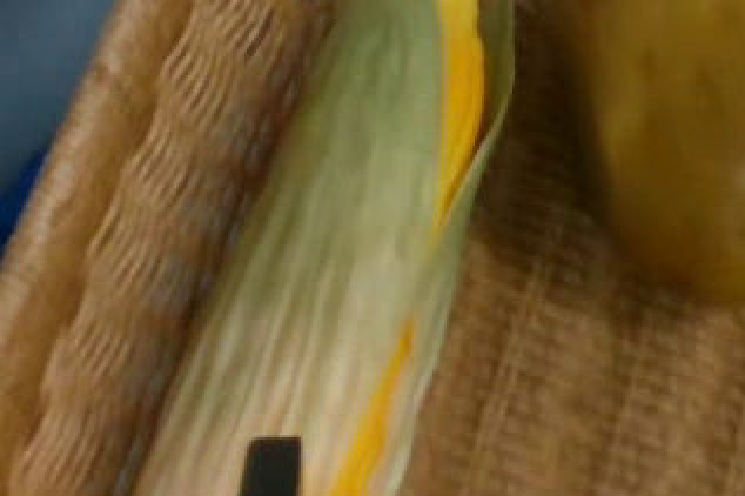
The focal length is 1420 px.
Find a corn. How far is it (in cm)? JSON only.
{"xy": [304, 318], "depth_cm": 30.2}
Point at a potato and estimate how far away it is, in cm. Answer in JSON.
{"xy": [706, 109], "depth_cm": 31.7}
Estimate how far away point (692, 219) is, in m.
0.314
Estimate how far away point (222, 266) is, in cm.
32.7
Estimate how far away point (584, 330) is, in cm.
35.1
